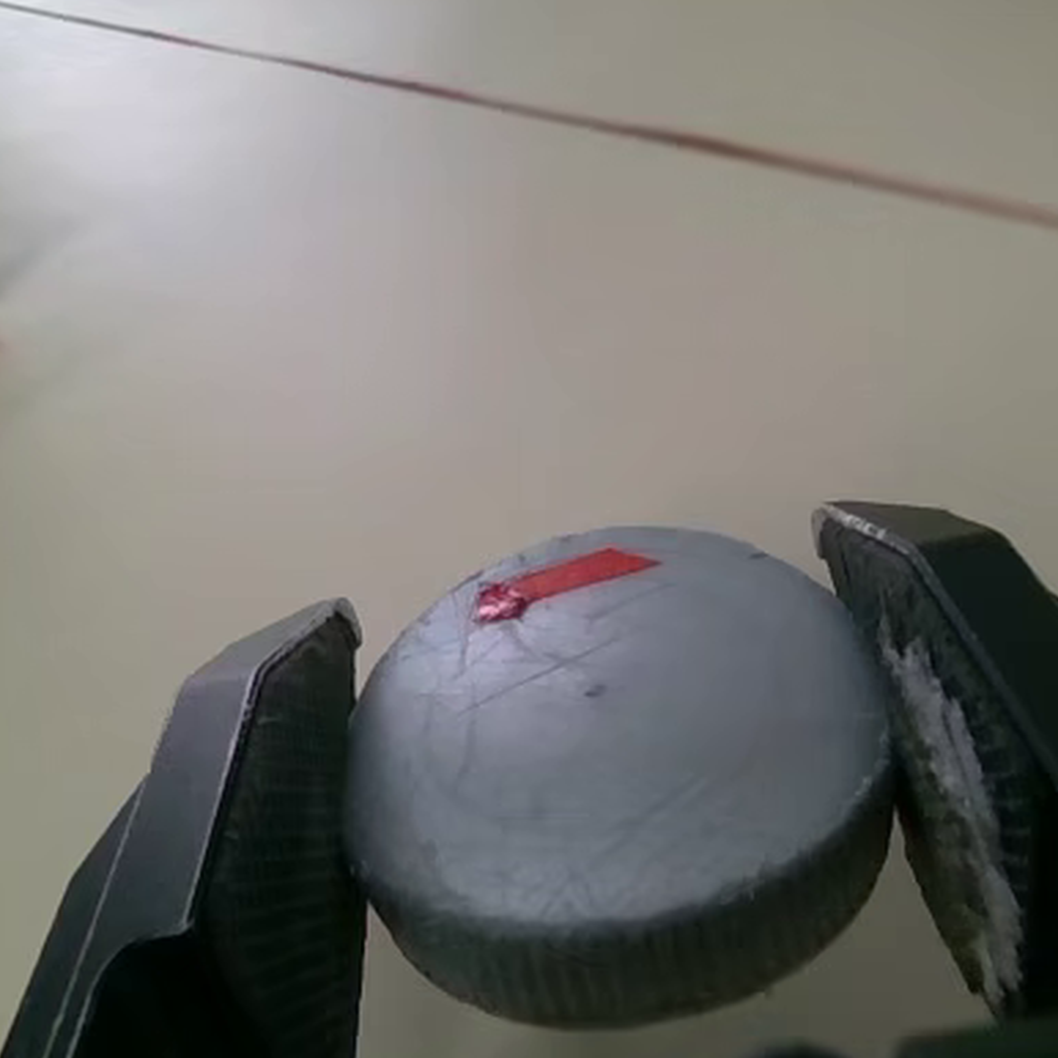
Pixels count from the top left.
### Would a ruler show the round grey lid at (618, 774) as wider than 0.062 m? Return a boolean.
False

### How far is the round grey lid at (618, 774) from me, looking through this camera? Use a full sentence.
The camera sees the round grey lid at (618, 774) at a depth of 0.077 m.

